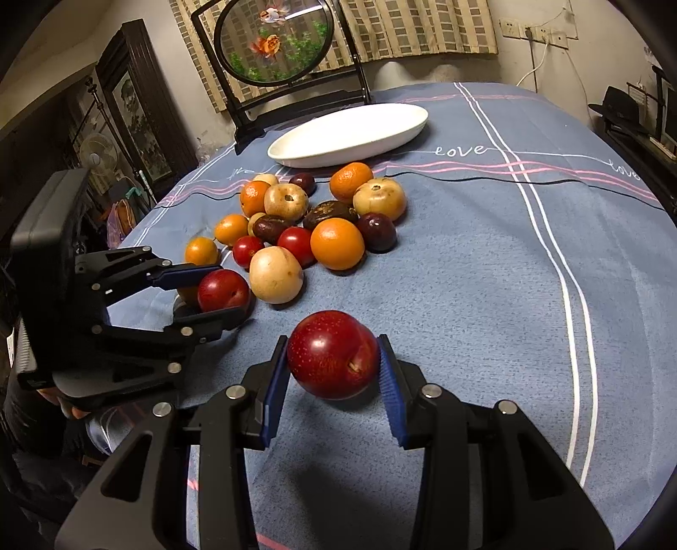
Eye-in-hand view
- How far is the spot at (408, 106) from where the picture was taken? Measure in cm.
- 36.0 cm
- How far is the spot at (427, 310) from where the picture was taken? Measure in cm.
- 14.8 cm
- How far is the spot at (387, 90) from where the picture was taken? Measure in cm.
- 58.1 cm
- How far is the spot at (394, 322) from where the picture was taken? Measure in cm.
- 15.1 cm
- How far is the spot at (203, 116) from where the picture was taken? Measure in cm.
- 127.5 cm
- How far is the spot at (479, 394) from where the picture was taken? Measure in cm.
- 10.4 cm
